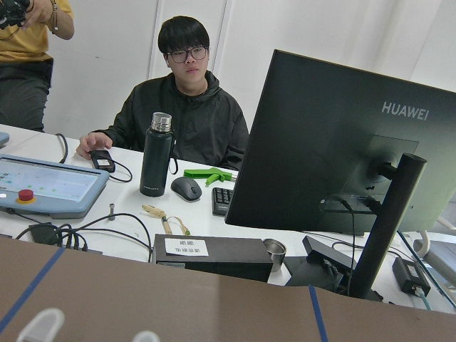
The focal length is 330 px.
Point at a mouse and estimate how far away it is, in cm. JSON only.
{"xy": [184, 187], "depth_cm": 94.8}
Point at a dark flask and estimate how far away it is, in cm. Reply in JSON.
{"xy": [159, 135], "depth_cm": 84.5}
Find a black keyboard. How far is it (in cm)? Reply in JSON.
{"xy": [222, 195], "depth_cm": 96.4}
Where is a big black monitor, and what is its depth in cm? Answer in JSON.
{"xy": [331, 121], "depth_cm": 54.7}
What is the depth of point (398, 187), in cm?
56.1
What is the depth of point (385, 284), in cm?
77.1
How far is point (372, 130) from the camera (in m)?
0.575
